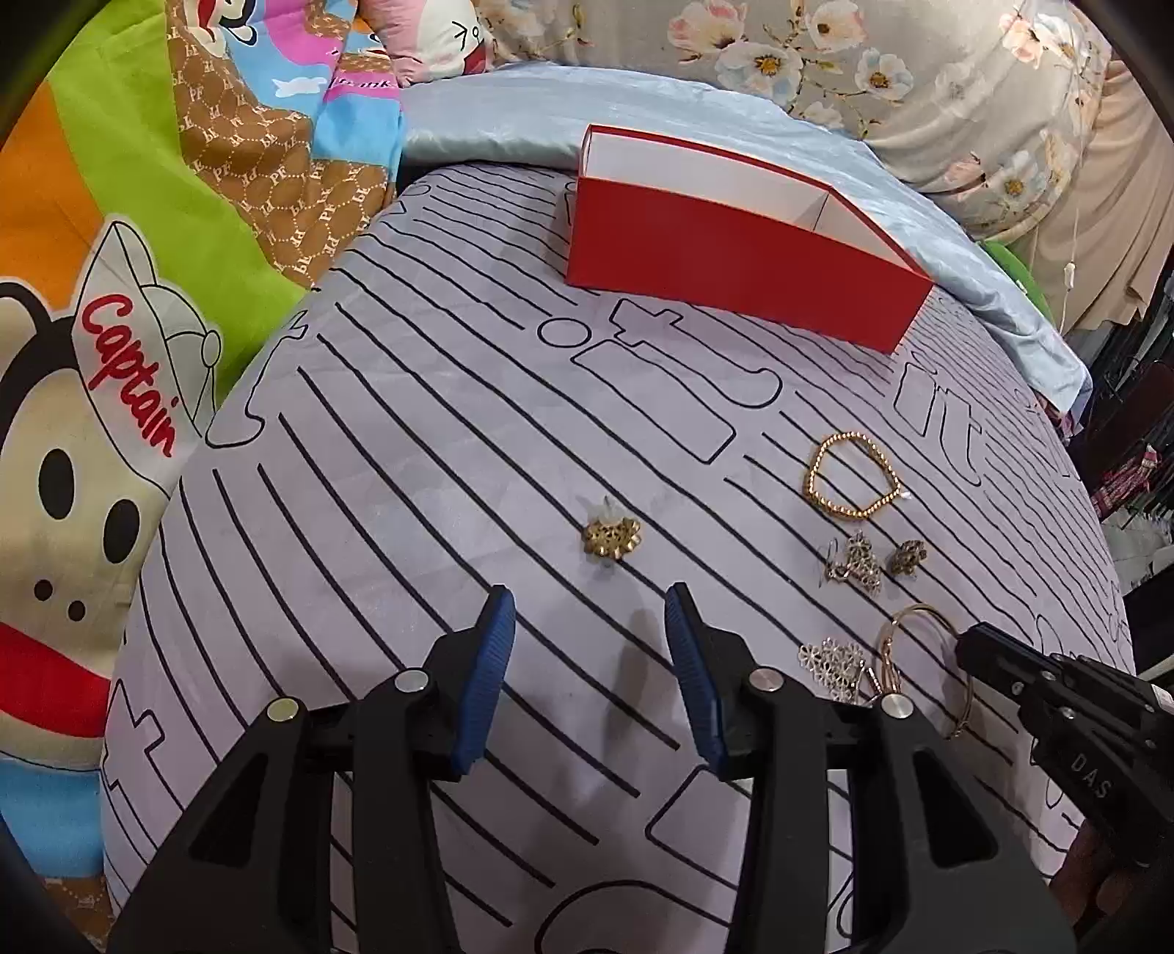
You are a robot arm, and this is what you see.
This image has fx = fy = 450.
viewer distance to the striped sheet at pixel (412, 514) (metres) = 0.143
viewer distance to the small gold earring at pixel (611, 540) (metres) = 0.147
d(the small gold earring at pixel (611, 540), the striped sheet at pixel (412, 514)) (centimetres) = 6.7
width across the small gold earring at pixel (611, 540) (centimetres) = 2.0
